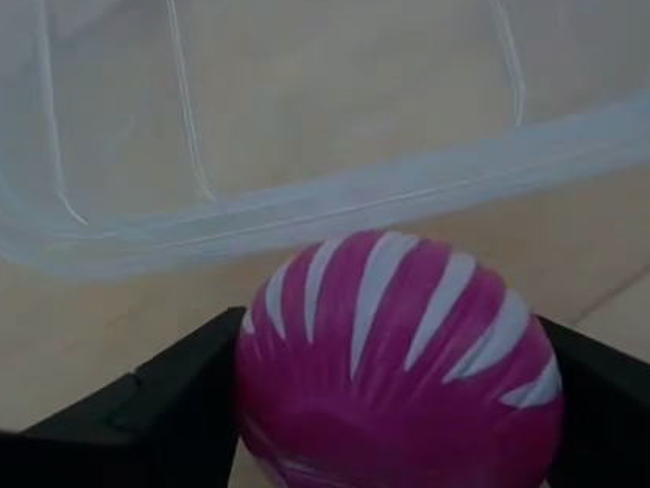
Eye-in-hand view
Query: For the log: distance between the purple-white ball at (398,376) and point (451,153)? (Unit: centimeters)
Result: 6.2
Query: For the log: distance between point (501,83) and point (440,474)? (Unit: centimeters)
Result: 8.6
Query: For the log: distance between point (13,142) and point (8,137)? (Unit: centimeters)
Result: 0.2
Query: For the log: distance between point (281,209) and point (515,343)? (Unit: centimeters)
Result: 6.5
Query: Can you tell me whether point (515,343) or point (8,137) is closer to the camera?
Result: point (515,343)
Query: Need depth of the purple-white ball at (398,376) from the camera. (Unit: centimeters)
Result: 7.0
